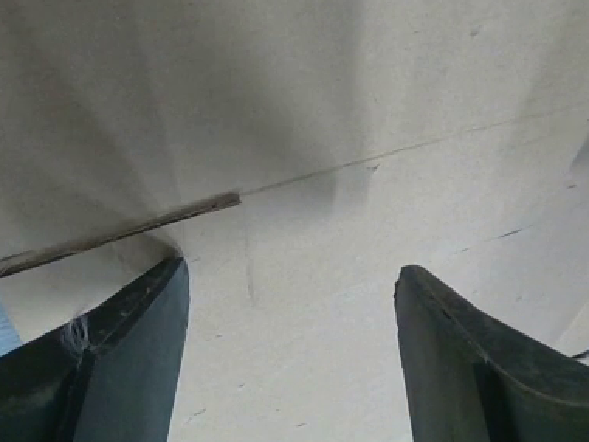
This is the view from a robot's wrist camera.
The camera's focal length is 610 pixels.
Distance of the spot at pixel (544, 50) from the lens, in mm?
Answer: 148 mm.
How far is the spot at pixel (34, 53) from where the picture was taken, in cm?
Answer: 9.5 cm.
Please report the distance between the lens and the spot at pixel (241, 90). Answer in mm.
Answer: 118 mm.
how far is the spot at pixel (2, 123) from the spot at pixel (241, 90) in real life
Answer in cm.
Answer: 4.3 cm.
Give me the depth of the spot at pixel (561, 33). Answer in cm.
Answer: 14.7 cm.
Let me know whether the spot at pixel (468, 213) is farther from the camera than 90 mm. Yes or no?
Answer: Yes.
